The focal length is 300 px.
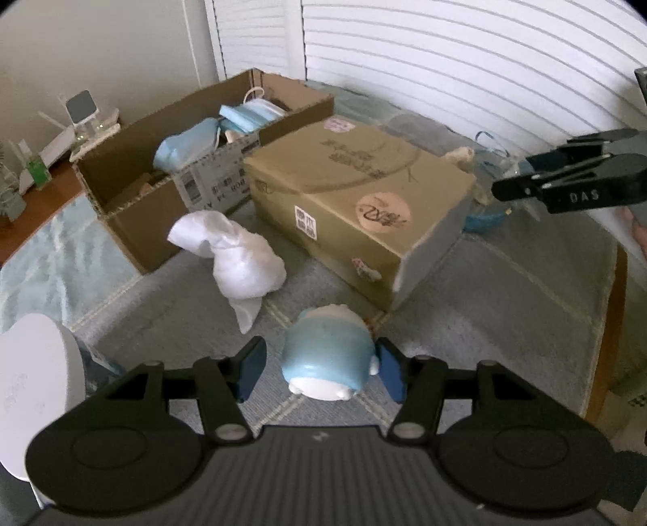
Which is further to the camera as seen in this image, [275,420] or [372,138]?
[372,138]

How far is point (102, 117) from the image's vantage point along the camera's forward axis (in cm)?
54.9

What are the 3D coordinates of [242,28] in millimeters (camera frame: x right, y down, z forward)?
(-191, -594, 544)

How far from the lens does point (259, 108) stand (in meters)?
0.279

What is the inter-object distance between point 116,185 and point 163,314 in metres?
0.170

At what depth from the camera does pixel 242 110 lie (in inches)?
10.85

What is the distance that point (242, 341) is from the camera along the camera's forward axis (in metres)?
0.181

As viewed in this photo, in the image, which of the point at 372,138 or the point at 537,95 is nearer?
the point at 372,138

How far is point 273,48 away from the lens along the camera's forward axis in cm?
52.4

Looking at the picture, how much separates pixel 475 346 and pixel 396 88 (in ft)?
1.197

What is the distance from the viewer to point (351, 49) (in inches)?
14.46

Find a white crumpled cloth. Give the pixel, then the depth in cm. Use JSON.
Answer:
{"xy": [239, 259], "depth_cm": 17.4}

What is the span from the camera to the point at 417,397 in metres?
0.075

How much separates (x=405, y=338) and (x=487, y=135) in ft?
0.961

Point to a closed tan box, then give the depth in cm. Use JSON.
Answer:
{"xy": [364, 202], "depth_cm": 15.8}

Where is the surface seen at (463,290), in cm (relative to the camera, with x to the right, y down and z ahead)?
(9.9, 1.3, 19.2)

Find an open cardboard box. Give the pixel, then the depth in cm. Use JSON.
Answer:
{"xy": [134, 227], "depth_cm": 17.7}

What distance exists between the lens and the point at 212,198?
219 millimetres

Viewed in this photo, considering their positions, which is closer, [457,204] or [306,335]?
[306,335]

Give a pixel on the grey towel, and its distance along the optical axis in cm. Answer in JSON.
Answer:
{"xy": [506, 308], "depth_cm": 18.2}

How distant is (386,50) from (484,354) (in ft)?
1.290
